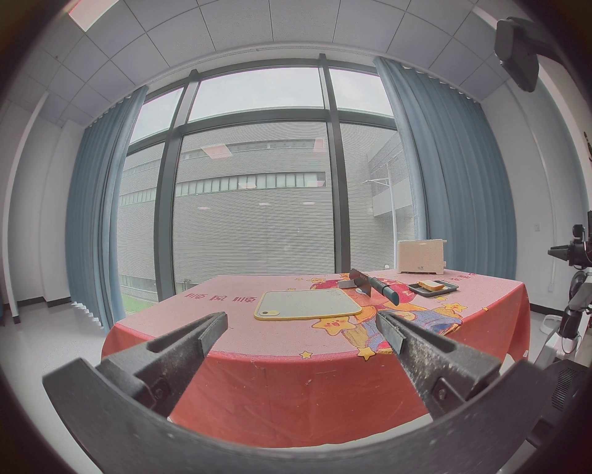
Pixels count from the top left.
Prompt: Camera distance of the point at (375, 106) in centimeters? Return JSON.
Response: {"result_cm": 117.5}

Prompt: I need to know if the point at (206, 227) is closer than 81 cm to the camera. Return JSON.
Response: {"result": false}

Prompt: In this picture, how far from the camera is the point at (178, 177) in centimeters? Return JSON.
Response: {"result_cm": 119.0}

Prompt: How far away does the point at (256, 131) sit from the point where this was shot in centimeters? Return JSON.
Response: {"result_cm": 118.9}

Prompt: From where this photo was taken, how far away is the point at (361, 202) in centimeters? Return JSON.
Response: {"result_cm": 116.6}

